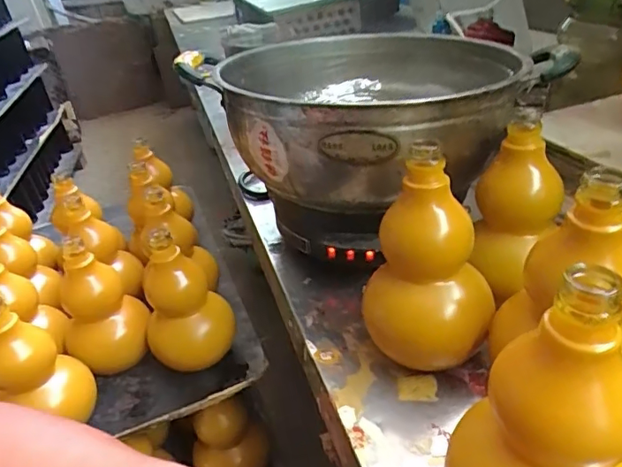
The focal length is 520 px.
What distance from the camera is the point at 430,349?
39.9 cm

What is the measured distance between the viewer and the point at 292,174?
1.559ft

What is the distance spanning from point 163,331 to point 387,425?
316mm

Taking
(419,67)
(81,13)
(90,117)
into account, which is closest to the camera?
(419,67)

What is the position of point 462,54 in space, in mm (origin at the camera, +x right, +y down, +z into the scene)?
(186, -219, 638)

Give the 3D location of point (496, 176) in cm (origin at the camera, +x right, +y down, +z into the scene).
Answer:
(15.5, -4.7, 43.3)

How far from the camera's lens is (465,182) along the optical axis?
51.4cm

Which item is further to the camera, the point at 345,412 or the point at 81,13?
the point at 81,13

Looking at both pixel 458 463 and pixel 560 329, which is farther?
pixel 458 463

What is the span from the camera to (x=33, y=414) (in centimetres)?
27.4

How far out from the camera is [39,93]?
1886mm

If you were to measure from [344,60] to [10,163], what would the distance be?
58.43 inches

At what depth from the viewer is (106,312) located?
60.1 cm

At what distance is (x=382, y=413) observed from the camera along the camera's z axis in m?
0.391

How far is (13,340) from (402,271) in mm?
376

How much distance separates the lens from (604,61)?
0.688 m

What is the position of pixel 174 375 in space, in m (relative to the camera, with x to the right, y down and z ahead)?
(-0.160, 0.166, 0.609)

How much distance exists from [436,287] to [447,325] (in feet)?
0.100

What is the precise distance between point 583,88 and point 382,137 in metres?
0.456

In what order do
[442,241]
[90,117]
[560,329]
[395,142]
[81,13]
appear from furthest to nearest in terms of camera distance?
[90,117], [81,13], [395,142], [442,241], [560,329]

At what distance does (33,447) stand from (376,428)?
0.226 meters

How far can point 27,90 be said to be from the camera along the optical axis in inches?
69.91

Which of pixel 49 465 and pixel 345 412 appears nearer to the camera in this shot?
pixel 49 465
